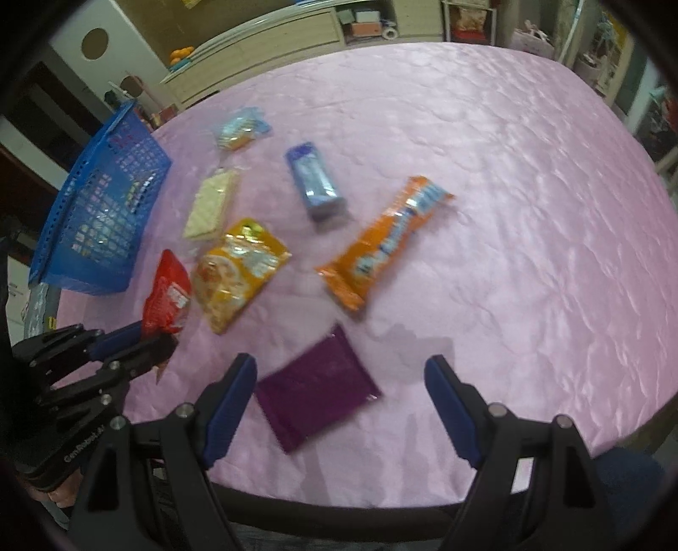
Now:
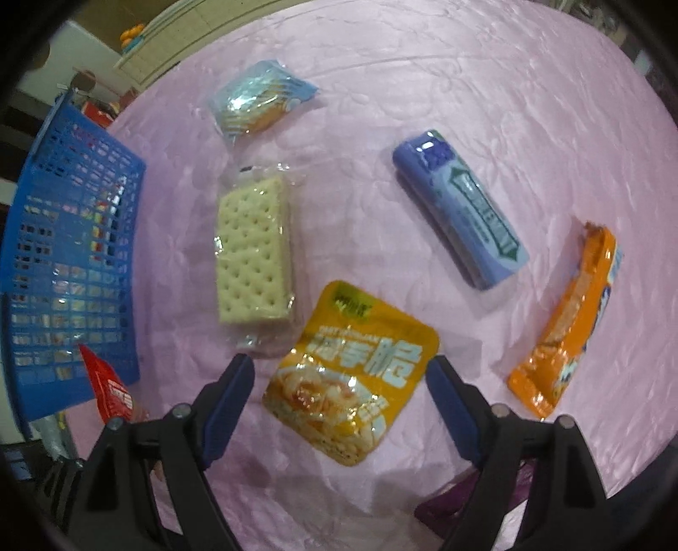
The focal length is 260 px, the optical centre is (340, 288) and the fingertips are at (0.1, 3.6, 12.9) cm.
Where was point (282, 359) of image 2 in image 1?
[207, 255]
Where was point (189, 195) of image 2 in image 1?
[191, 181]
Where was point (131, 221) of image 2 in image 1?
[154, 195]
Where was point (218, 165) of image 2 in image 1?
[210, 166]
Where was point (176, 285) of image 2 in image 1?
[169, 227]
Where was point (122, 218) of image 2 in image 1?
[148, 194]
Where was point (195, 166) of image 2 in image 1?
[199, 166]
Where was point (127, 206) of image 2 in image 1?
[153, 186]
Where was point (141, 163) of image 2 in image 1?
[169, 161]
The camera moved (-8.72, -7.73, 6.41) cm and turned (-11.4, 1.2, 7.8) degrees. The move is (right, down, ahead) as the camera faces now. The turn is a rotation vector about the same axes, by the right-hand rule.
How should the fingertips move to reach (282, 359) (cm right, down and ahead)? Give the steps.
In image 1: (207, 255)
Lens distortion: noticeable, but triangulation still works here
Corrected for the turn = (207, 255) rotated by (11.4, -1.2, -7.8) degrees = (188, 220)
Shift in y = 220 - 359 = -139 px
Pixels from centre = 220 - 288 = -68 px
Depth = (focal length * move down - pixels from centre * move ahead) / shift = (260 * (-7.73) - (-68) * 6.41) / (-139) = (-2009.8 - (-435.88)) / (-139) = -1573.92 / (-139) = 11.3 cm
Right of the camera = (x - centre x) * depth / focal length = (282 - 340) * 11.3 / 260 = -2.5 cm
Down from the camera = (y - centre y) * depth / focal length = (359 - 288) * 11.3 / 260 = 3.1 cm
Offset = (right, down, depth) - fingertips = (-2.5, 3.1, 11.3) - (0.1, 3.6, 12.9) = (-2.6, -0.5, -1.6) cm
Between the fingers? maybe
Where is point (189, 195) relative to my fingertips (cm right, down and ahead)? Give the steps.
In image 1: (191, 181)
Lens distortion: too large to triangulate
Estimated depth ≈ 14.3 cm
Right of the camera ≈ -10.0 cm
Down from the camera ≈ -6.1 cm
Offset = (right, down, depth) - fingertips = (-10.0, -6.1, 14.3) - (0.1, 3.6, 12.9) = (-10.1, -9.7, 1.4) cm
Between the fingers? no
